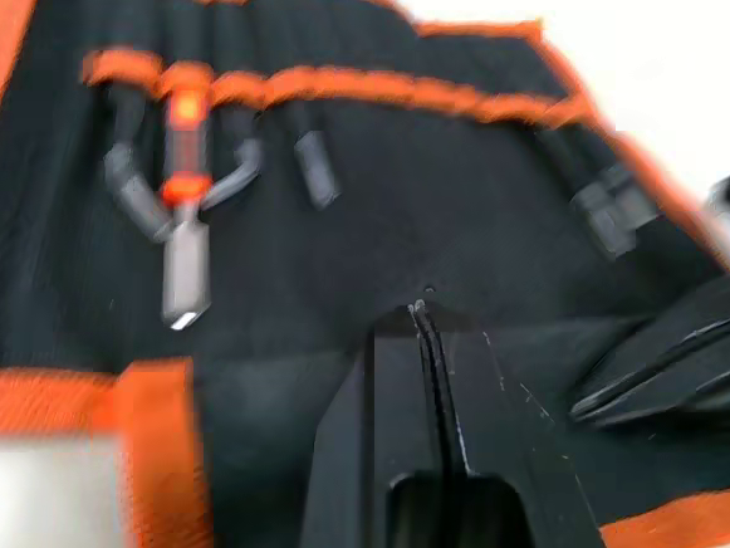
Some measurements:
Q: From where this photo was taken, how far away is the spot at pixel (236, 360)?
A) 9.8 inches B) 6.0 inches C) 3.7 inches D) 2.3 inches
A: C
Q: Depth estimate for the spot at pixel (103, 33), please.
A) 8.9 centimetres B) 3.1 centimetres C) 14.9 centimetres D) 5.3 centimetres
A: C
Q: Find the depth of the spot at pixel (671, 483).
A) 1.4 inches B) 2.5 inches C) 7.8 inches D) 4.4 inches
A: D
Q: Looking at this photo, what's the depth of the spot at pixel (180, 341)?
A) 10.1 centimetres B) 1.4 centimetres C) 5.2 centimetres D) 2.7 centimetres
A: A
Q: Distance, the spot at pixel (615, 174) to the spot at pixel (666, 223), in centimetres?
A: 2.5 centimetres.
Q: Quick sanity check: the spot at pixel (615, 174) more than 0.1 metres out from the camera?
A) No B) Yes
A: B
